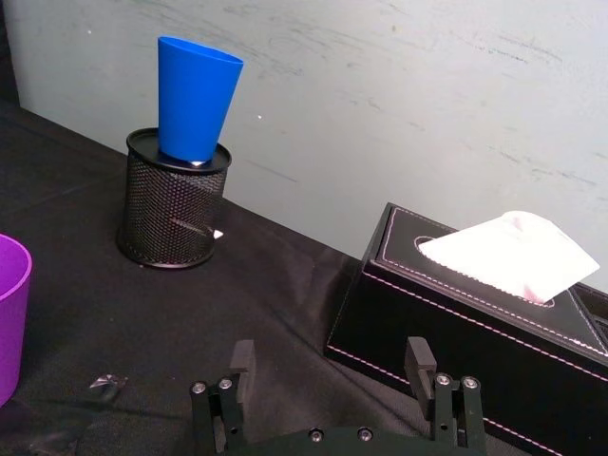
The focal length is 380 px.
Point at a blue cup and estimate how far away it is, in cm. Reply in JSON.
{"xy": [199, 75], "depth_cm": 25.8}
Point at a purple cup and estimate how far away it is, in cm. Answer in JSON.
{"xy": [15, 258], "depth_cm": 18.5}
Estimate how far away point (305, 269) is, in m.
0.39
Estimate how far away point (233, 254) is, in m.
0.37
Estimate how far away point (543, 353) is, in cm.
24.1
